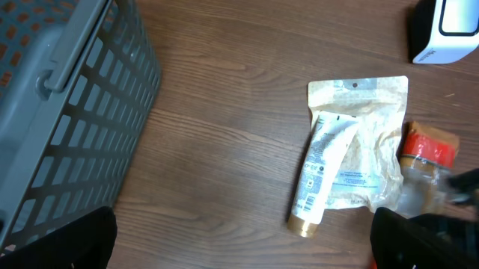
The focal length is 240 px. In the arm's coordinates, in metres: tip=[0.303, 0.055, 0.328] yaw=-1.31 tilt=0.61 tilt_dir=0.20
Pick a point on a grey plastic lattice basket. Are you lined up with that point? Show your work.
Grey plastic lattice basket: at (80, 64)
Where the gripper would land, going straight down: (231, 184)
Error right in the picture ≈ -0.123 m
Error up in the picture ≈ 0.102 m
Picture right, in the arm's axes = (cos(yaw), sin(yaw)) = (cos(-1.31), sin(-1.31)) = (0.258, -0.966)
Picture up, in the arm's axes = (-sin(yaw), cos(yaw)) = (0.966, 0.258)
Move = error right · picture right + error up · picture up = -0.123 · (0.258, -0.966) + 0.102 · (0.966, 0.258) = (0.067, 0.145) m
Goal = tip + move = (0.303, 0.055) + (0.067, 0.145) = (0.370, 0.200) m
Distance to move = √(0.067² + 0.145²) = 0.160 m
Lined up (within 0.02 m)? 0.160 ≥ 0.02, so no
